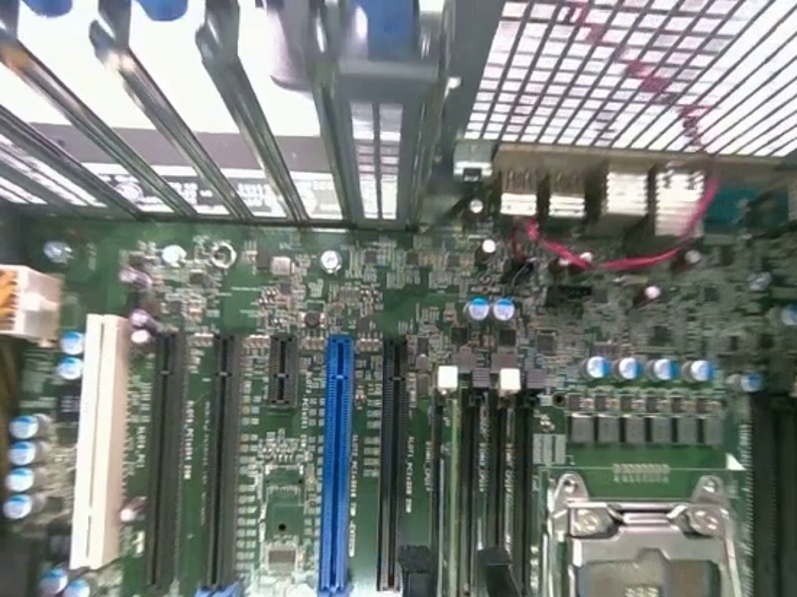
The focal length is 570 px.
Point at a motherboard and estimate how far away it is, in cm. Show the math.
Pixel: (265, 412)
Opposite edges: (10, 458), (754, 455)
Size in the image = sqrt((754 - 10)^2 + (458 - 455)^2) = 744 px
Physical size ≈ 27.3 cm
Distance from the camera = focal length * physical size / size in the image = 570 * 27.3 / 744 = 20.9 cm
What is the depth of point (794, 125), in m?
0.170
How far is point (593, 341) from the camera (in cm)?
22.1
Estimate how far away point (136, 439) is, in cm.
20.6
